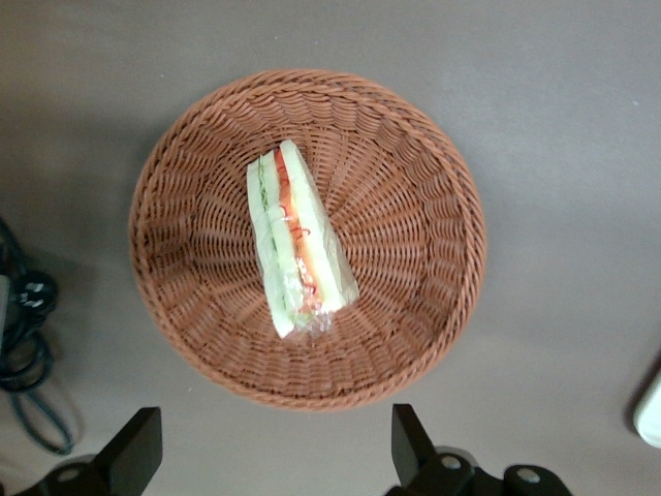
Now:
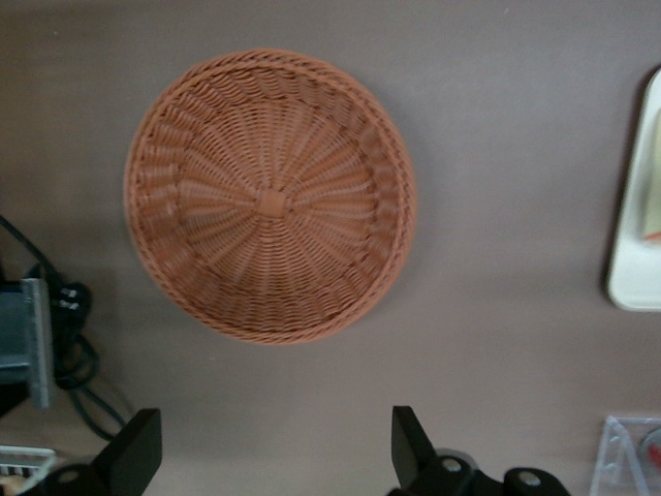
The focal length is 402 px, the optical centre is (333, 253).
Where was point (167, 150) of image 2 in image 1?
[199, 157]
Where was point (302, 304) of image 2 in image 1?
[309, 363]
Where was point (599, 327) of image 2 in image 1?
[611, 452]
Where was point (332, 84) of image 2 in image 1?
[424, 143]
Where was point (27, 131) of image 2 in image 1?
[21, 79]
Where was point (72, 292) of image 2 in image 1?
[39, 287]
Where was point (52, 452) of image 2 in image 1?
out of view
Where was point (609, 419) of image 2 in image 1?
out of view
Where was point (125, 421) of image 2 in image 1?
[69, 432]
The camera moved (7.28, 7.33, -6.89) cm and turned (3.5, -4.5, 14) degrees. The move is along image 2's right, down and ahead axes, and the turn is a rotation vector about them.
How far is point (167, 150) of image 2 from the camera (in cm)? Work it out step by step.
Same point in image 1: (199, 157)
Lens distortion: small
Without the rotation = (199, 157) rotated by (-3.5, 4.5, -14) degrees = (219, 215)
Shift in y = 215 − 150 = 65 px
Pixels from centre = 215 − 253 = -38 px
Depth = (focal length × move down − pixels from centre × move ahead) / shift = (402 × 7.33 − (-38) × (-6.89)) / 65 = (2946.66 − 261.82) / 65 = 2684.84 / 65 = 41.3 cm
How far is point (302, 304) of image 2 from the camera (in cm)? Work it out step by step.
Same point in image 1: (309, 363)
Lens distortion: small
Without the rotation = (309, 363) rotated by (-3.5, 4.5, -14) degrees = (371, 389)
Shift in y = 389 − 304 = 85 px
Pixels from centre = 389 − 253 = 136 px
Depth = (focal length × move down − pixels from centre × move ahead) / shift = (402 × 7.33 − 136 × (-6.89)) / 85 = (2946.66 − (-937.04)) / 85 = 3883.7 / 85 = 45.7 cm
